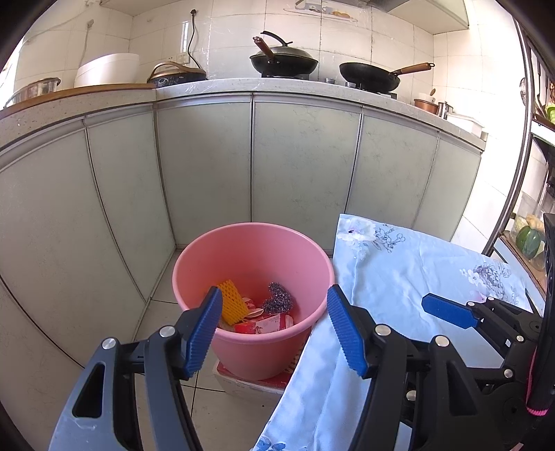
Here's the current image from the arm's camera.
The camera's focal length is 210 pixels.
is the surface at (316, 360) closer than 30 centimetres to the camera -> Yep
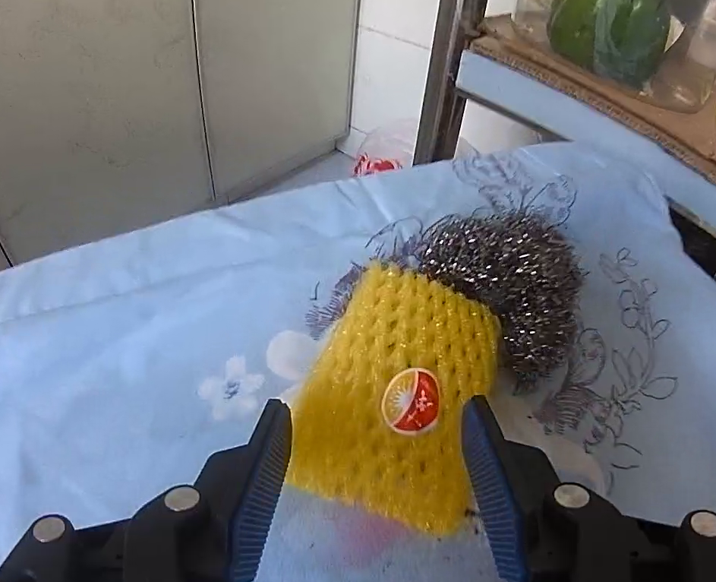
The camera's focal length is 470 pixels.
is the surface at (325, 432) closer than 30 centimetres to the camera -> Yep
